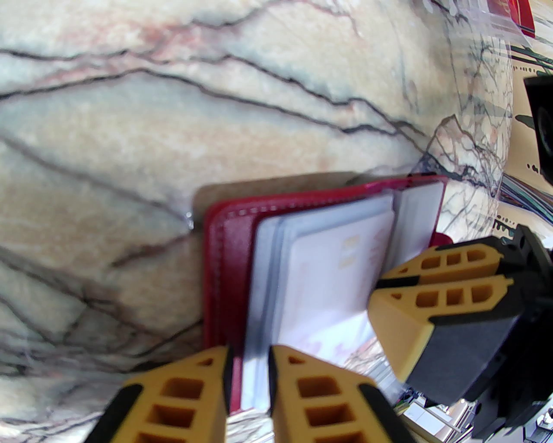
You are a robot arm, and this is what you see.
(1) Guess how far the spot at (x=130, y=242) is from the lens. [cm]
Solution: About 6.3 cm.
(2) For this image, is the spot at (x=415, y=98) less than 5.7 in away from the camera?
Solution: yes
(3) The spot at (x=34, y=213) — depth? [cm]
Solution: It's roughly 4.8 cm from the lens.
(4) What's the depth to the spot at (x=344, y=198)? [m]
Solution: The camera is 0.092 m from the spot at (x=344, y=198).
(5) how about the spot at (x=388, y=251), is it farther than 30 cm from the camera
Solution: no
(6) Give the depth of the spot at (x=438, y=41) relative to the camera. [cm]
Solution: Somewhere near 11.0 cm.
